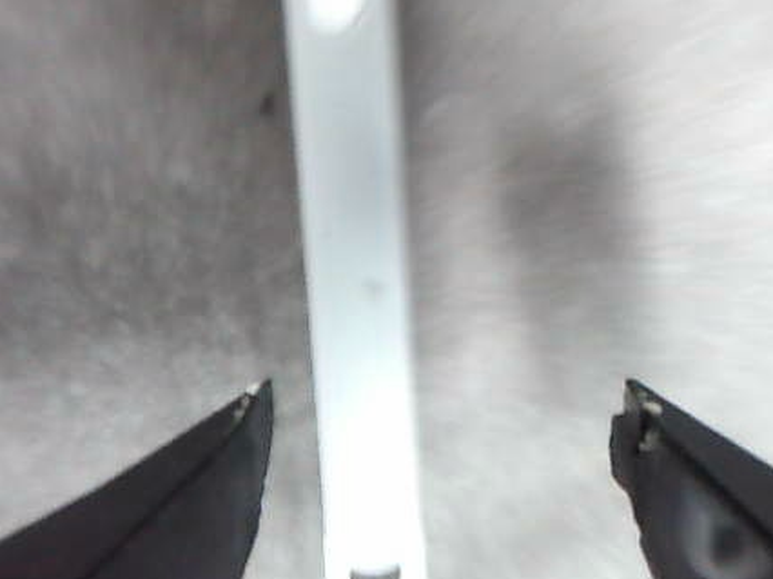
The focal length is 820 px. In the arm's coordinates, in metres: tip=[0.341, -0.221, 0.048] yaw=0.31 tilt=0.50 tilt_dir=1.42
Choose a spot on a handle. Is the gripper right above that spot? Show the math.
Handle: at (352, 264)
Spot straight below the gripper: (415, 395)
Error right in the image: about -0.013 m
Error up in the image: about 0.025 m
Image right, in the arm's axes = (cos(yaw), sin(yaw)) = (cos(0.31), sin(0.31)) = (0.952, 0.305)
Image up, in the arm's axes = (-sin(yaw), cos(yaw)) = (-0.305, 0.952)
Move = error right * image right + error up * image up = -0.013 * (0.952, 0.305) + 0.025 * (-0.305, 0.952) = (-0.020, 0.020) m
New position = tip + move = (0.341, -0.221) + (-0.020, 0.020) = (0.321, -0.201) m
Length of the move = sqrt((-0.020)^2 + 0.020^2) = 0.028 m
Lined up (within 0.02 m)? 0.028 >= 0.02, so no
